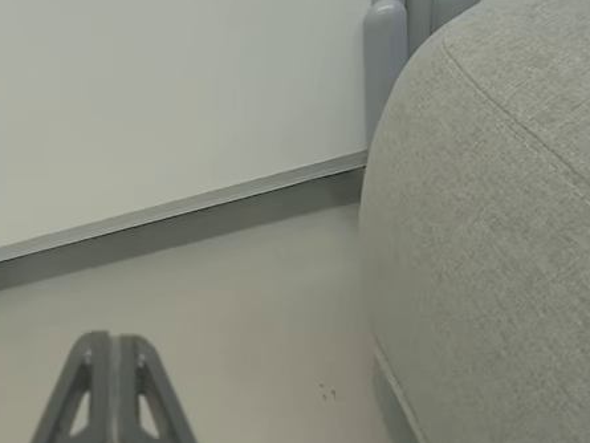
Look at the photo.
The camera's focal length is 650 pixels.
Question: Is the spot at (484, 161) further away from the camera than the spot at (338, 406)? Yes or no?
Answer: No.

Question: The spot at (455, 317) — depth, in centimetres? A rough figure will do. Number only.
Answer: 35

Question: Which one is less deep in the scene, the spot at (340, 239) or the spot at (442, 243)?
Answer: spot at (442, 243)

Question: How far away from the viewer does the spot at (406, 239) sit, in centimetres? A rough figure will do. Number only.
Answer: 40

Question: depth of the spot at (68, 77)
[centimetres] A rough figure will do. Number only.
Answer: 62

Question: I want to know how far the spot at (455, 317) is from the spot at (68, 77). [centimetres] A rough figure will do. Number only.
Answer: 44

